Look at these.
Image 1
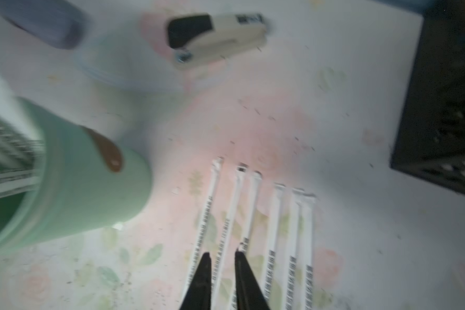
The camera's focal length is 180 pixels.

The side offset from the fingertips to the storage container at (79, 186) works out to 11.1 cm to the left.
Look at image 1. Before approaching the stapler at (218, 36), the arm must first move 0.4 cm to the left and 12.2 cm up.
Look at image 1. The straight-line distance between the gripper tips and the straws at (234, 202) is 15.6 cm.
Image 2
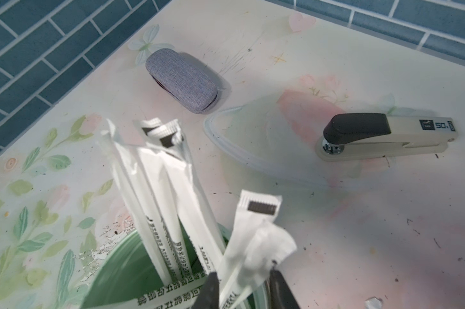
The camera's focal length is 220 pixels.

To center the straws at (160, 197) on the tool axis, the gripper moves 3.9 cm to the left and 2.4 cm up.
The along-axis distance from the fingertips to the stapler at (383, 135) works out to 16.8 cm.
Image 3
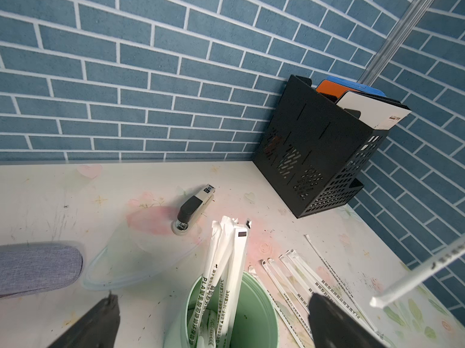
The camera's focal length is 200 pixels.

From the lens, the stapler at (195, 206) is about 42.7 cm away.
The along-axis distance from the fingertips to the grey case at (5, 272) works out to 13.5 cm.
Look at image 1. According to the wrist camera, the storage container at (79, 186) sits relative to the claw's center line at 0.7 cm up.
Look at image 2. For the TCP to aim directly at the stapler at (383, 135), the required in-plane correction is 16.2 cm to the right and 0.0 cm up.
